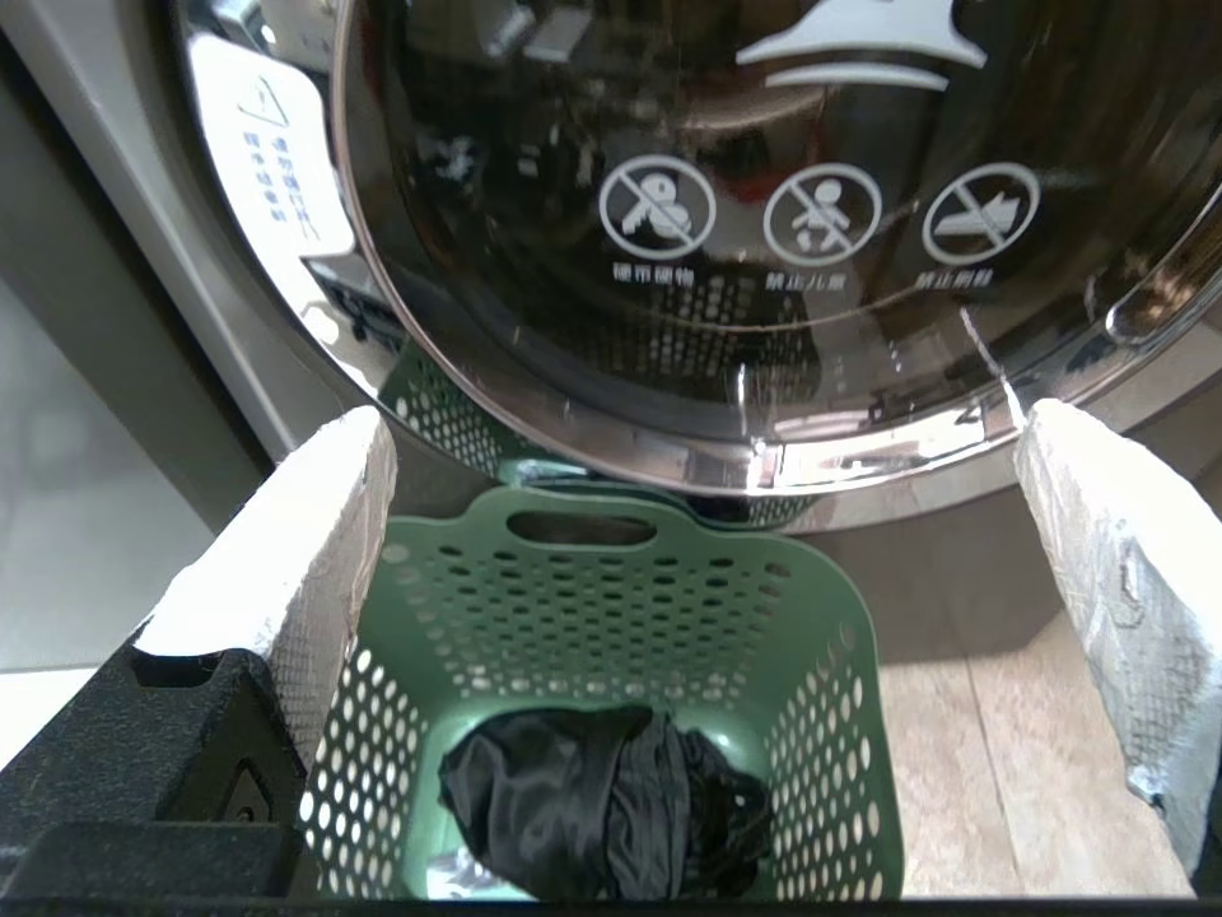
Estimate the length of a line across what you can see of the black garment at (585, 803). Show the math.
Physical size ≈ 27.5 cm
Edge pixels: (442, 803), (769, 803)
Size in pixels = 769 - 442 = 327 px
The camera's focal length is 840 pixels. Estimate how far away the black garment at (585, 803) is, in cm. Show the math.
Distance from the camera = focal length · physical size / size in pixels = 840 · 27.5 / 327 = 70.6 cm
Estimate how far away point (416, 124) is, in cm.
33.7
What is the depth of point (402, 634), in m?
0.660
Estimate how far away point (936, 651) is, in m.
0.790
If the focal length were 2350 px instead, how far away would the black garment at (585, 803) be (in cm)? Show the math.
Distance from the camera = focal length · physical size / size in pixels = 2350 · 27.5 / 327 = 197.6 cm
